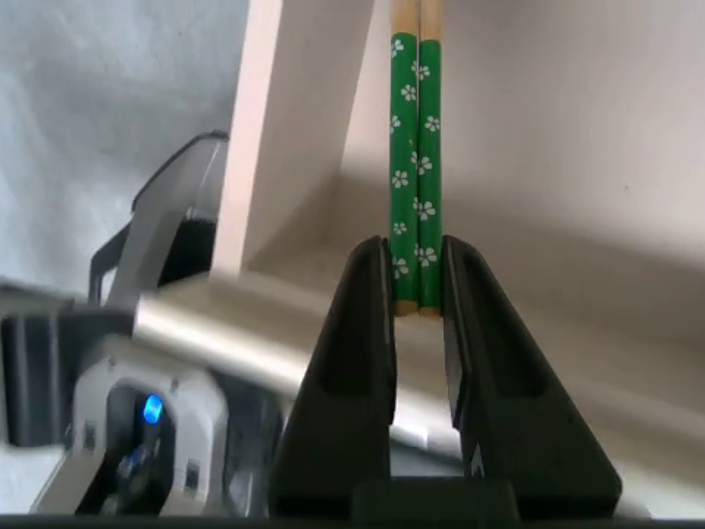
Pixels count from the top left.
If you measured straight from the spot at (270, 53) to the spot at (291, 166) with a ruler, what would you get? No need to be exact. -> 3 in
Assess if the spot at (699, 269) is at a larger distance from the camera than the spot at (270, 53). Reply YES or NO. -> YES
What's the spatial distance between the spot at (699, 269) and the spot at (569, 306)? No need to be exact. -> 4 in
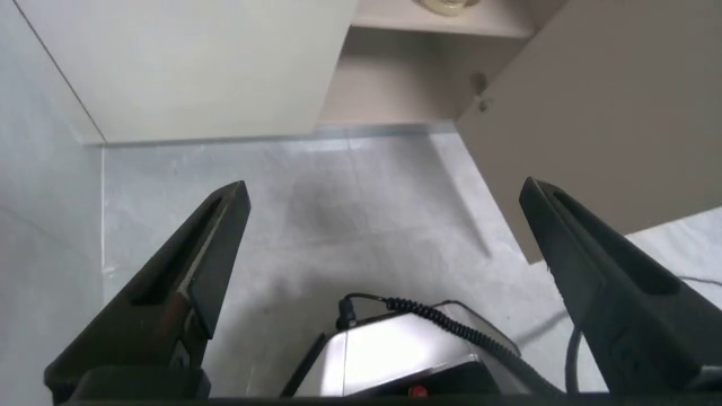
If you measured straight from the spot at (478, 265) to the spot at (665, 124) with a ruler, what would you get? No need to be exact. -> 20 in
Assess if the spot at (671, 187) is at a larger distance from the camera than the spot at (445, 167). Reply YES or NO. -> NO
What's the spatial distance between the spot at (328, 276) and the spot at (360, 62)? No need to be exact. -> 20 in
